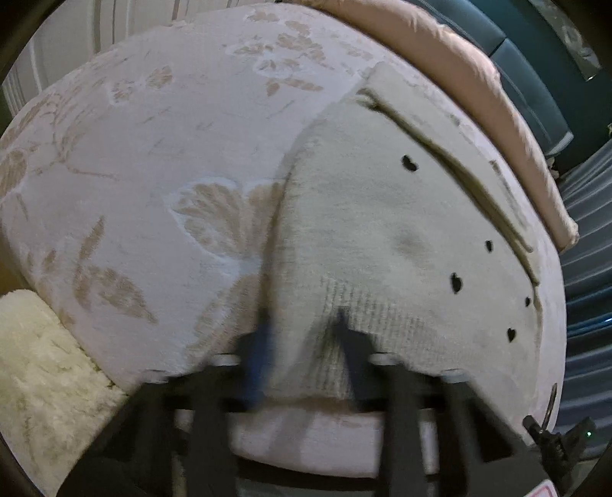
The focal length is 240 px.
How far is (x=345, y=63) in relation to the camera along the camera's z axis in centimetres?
27.9

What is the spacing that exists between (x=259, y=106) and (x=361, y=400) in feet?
0.699

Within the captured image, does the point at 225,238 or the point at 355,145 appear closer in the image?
the point at 225,238

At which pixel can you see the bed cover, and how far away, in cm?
(172, 152), 12.7 cm

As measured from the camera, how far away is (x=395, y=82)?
297mm

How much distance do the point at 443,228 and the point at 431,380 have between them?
0.580 ft

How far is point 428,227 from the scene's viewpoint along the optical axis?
0.625 feet

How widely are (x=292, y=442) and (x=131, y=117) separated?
0.251m

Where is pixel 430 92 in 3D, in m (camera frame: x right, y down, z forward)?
(0.304, -0.406, 0.424)

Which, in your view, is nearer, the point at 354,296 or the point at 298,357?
the point at 298,357

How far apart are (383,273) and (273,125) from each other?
141 millimetres

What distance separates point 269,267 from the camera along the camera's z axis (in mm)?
131

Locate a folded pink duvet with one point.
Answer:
(478, 87)

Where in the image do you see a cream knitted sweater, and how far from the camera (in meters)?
(383, 229), 0.164 meters

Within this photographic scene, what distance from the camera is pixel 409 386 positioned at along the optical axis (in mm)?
62

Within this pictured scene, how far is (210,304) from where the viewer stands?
11.3cm

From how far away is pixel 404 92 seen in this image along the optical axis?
29.1 centimetres

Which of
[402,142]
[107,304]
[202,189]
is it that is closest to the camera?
[107,304]

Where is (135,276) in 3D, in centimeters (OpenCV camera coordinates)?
(-9.1, 1.1, 10.1)

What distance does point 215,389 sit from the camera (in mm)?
61
